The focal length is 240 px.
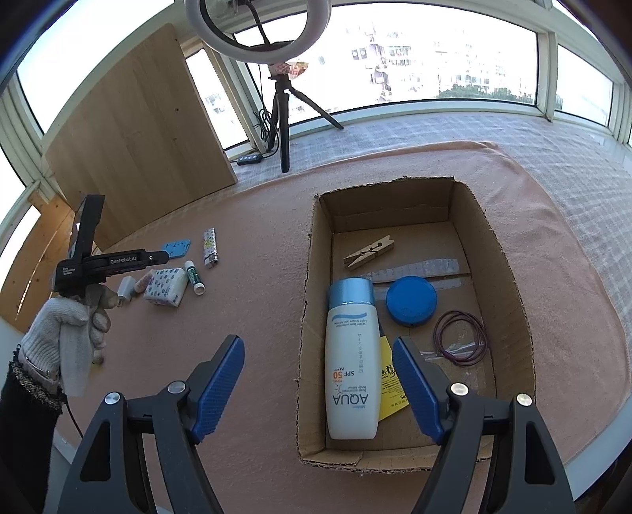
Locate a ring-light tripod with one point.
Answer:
[283,119]

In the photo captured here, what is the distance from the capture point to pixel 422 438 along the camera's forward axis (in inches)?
6.11

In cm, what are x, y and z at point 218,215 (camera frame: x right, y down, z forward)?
(-18.2, -10.9, 41.5)

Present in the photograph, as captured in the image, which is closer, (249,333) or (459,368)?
(459,368)

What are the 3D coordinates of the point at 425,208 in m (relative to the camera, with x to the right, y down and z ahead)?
(0.128, -0.078, 0.260)

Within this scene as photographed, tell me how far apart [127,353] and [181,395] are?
36.5cm

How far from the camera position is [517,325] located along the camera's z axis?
137 millimetres

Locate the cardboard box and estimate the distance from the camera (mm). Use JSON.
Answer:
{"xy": [510, 285], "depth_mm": 151}

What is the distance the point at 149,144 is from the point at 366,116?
19.50 inches

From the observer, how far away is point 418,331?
0.687 ft

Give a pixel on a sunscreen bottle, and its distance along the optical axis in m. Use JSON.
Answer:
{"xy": [352, 364], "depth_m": 0.180}

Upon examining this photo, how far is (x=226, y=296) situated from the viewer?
0.302 meters

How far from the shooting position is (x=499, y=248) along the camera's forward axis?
165 millimetres

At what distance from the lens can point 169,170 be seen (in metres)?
0.427

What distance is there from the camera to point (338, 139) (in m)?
0.466

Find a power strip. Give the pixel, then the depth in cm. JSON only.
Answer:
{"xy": [249, 159], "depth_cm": 49.9}

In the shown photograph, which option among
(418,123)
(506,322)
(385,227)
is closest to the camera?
(506,322)

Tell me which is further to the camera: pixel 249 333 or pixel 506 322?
pixel 249 333

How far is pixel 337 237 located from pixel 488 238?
0.176 meters

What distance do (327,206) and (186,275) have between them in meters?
0.232

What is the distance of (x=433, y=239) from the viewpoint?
0.257 m
